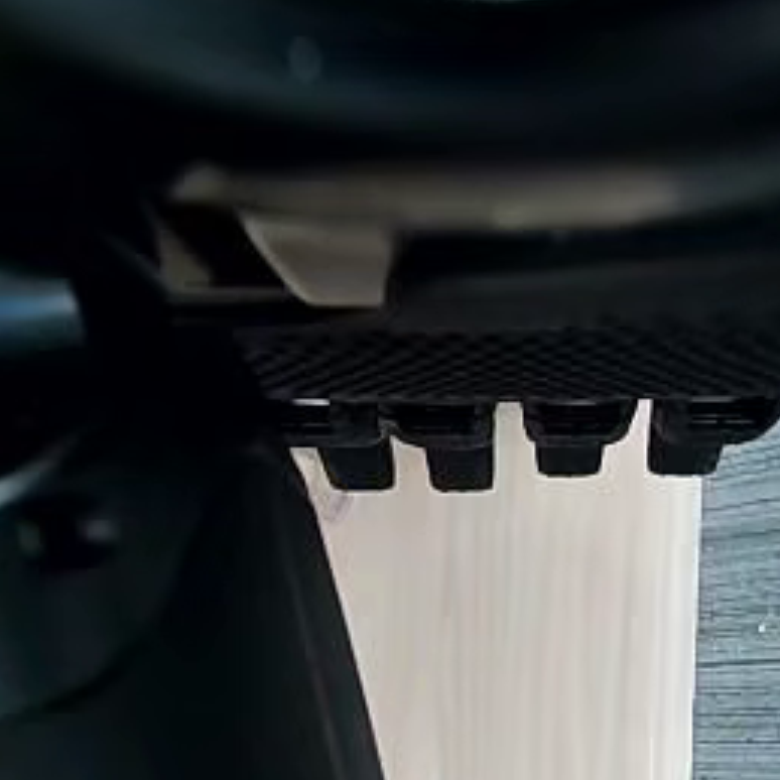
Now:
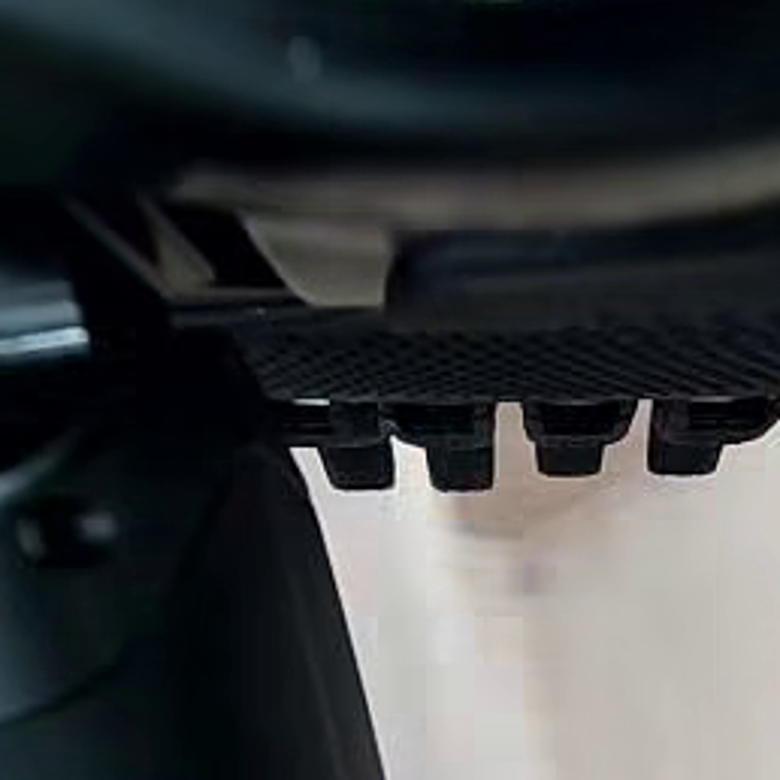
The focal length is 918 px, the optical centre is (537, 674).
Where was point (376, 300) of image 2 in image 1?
on the gripper
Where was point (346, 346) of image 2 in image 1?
on the gripper
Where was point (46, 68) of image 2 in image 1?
on the gripper
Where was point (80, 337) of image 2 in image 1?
on the gripper
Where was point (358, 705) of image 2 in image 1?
on the gripper
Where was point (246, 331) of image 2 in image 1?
on the gripper
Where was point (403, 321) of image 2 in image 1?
on the gripper
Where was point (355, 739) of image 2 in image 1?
on the gripper
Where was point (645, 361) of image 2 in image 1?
on the gripper
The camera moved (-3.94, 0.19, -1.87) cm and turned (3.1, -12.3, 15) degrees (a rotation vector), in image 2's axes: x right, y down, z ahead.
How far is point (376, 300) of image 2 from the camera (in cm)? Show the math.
Match in image 1: it moves with the camera, so can't triangulate
Estimated depth ≈ 6.2 cm
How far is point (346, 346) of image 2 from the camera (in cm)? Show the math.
Match in image 1: it moves with the camera, so can't triangulate
Estimated depth ≈ 7.1 cm
